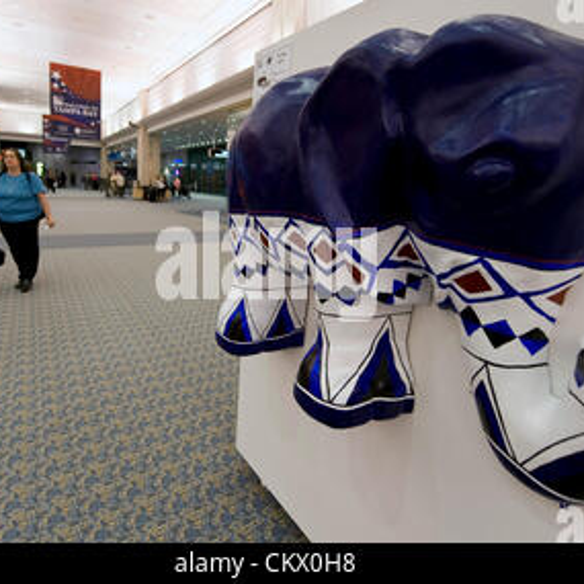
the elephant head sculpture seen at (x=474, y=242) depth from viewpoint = 131 centimeters
